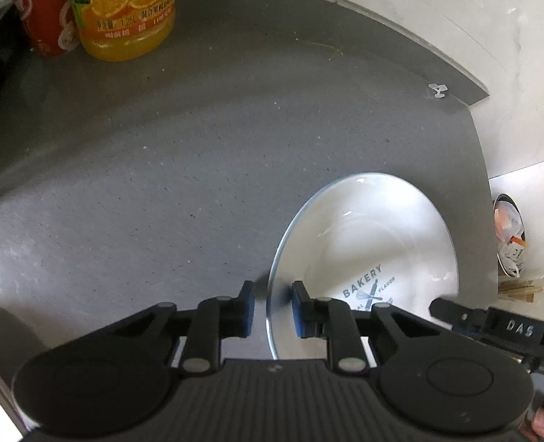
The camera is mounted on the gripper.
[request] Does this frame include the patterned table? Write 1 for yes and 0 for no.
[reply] 0
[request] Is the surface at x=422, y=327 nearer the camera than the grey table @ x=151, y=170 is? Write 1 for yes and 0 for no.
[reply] 1
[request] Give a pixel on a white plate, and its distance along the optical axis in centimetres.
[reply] x=369, y=243, 19 centimeters
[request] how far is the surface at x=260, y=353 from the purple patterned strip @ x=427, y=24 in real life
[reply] I don't see a purple patterned strip.
